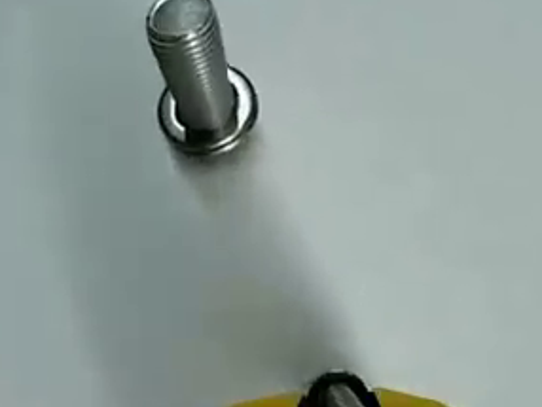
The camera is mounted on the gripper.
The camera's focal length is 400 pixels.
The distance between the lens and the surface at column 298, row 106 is 16.0 centimeters.
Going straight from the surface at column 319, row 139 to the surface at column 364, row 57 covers 4.7 centimeters.
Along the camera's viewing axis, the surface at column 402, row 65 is 16.6 centimeters out.
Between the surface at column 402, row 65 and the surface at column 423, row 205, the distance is 6.6 centimeters.
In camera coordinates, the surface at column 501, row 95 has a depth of 16.2 centimeters.
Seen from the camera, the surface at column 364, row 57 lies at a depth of 16.7 centimeters.
